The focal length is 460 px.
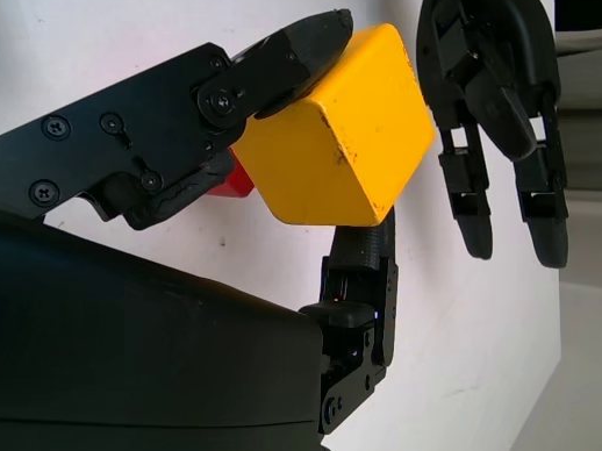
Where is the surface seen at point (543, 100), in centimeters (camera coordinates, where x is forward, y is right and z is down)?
(29.0, 15.3, -7.9)

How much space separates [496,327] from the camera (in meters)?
0.610

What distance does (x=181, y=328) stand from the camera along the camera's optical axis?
0.218 feet

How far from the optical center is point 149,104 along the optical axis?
8.0 cm

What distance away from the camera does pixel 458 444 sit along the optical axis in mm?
565

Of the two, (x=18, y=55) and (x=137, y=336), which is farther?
(x=18, y=55)

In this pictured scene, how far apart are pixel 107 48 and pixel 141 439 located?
0.196 metres

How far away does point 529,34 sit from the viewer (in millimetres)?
270

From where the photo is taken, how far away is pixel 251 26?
26.7cm

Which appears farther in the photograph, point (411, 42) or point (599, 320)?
point (599, 320)

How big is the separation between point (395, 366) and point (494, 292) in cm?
22.2

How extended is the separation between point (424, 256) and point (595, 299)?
0.838 metres

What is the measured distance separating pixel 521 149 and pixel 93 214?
225mm

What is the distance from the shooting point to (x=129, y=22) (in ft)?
0.699

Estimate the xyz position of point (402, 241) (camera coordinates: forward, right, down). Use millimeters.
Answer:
(419, 92, 14)

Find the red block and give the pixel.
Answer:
(233, 178)

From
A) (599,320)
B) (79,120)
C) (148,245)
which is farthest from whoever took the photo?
(599,320)

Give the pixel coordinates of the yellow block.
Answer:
[337,136]

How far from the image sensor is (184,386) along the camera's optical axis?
0.220 feet
